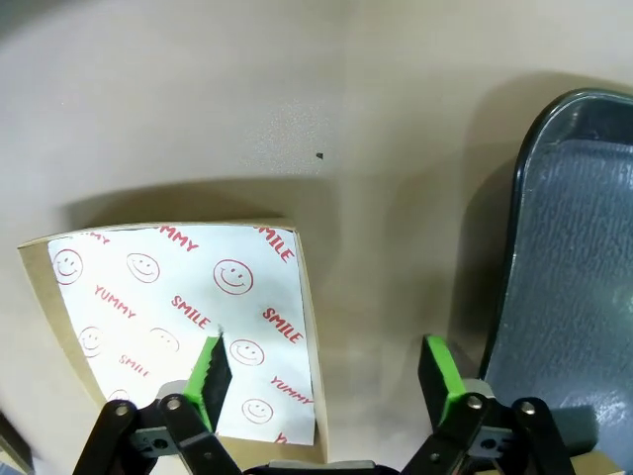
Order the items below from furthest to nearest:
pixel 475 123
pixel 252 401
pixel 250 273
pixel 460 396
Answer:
pixel 252 401 → pixel 250 273 → pixel 475 123 → pixel 460 396

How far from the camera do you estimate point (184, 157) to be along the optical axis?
0.130 m

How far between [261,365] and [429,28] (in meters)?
0.161

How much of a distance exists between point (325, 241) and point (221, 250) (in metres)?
0.042

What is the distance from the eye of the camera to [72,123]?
0.415 ft

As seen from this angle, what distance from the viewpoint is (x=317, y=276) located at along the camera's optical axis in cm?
14.6

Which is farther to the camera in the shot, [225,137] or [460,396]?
[225,137]

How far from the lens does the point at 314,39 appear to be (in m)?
0.108

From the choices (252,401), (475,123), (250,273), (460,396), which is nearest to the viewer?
(460,396)

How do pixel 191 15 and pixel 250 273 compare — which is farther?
pixel 250 273

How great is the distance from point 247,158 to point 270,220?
2.5cm

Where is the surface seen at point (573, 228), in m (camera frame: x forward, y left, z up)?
(0.119, -0.103, 0.007)

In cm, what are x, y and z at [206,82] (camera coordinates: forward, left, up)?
(11.7, 4.0, 5.9)

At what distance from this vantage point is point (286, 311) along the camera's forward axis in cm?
15.1

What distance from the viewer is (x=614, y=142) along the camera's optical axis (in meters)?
0.101

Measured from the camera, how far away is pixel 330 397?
0.178m

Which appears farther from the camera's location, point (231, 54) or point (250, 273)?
point (250, 273)

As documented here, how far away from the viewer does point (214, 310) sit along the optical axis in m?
0.156

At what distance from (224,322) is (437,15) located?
0.500 feet

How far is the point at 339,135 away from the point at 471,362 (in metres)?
0.123

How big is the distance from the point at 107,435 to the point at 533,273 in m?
0.159

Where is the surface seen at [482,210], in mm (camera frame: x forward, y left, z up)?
(127, -63, 14)

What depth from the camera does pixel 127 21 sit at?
107mm
